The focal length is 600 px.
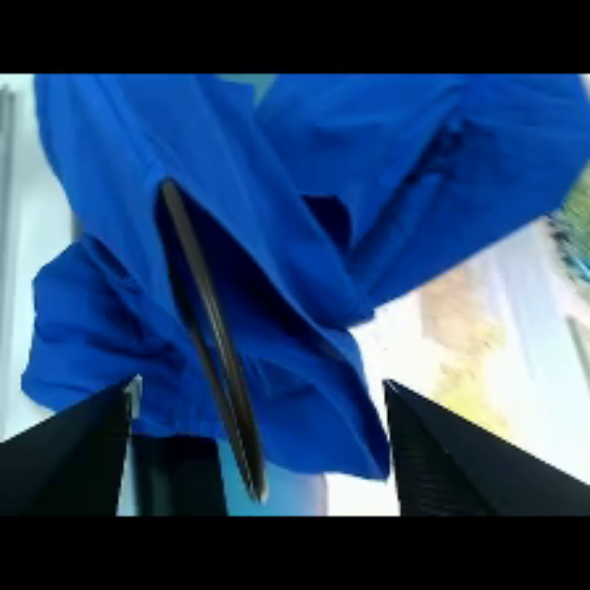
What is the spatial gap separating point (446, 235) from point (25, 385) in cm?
34.5

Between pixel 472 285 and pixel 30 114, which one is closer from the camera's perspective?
pixel 472 285

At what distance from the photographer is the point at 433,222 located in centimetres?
44.2

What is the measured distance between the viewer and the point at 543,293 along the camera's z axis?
15.99 inches

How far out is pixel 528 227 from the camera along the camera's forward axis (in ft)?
1.412

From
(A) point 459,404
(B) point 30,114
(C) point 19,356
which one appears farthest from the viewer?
(B) point 30,114

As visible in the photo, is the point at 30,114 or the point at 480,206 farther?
the point at 30,114

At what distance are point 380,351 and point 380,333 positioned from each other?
0.015m

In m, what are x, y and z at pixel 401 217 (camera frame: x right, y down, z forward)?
(0.105, -0.080, 0.437)

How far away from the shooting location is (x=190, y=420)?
43.0cm

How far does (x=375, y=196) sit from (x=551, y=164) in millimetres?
141

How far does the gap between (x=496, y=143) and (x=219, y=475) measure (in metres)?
0.311

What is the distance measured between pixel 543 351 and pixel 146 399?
0.267 m

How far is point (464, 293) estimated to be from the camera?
1.381 feet

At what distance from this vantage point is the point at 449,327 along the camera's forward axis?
1.344 feet

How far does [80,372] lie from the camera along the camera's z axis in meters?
0.440

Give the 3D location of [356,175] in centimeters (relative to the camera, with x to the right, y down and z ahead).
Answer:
(6.3, -9.5, 37.9)

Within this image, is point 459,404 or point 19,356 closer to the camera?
point 459,404

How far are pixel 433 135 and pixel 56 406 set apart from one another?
13.50 inches

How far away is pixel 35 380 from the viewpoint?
47.5cm

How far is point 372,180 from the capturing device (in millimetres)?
382

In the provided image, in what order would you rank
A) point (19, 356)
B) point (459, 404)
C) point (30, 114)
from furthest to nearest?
1. point (30, 114)
2. point (19, 356)
3. point (459, 404)

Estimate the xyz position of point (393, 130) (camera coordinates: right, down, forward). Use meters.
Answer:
(0.088, -0.126, 0.388)
